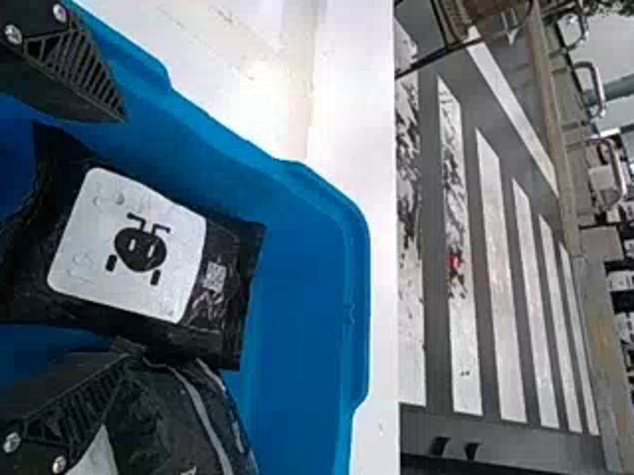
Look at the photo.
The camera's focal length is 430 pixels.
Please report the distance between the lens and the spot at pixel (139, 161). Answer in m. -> about 0.22 meters
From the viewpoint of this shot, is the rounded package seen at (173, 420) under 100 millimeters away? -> no
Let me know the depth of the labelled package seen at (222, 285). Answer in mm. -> about 225 millimeters
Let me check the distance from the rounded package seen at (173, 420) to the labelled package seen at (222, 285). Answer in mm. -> about 70 millimeters
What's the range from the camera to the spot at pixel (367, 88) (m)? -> about 0.50 meters
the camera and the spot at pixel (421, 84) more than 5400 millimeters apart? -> no
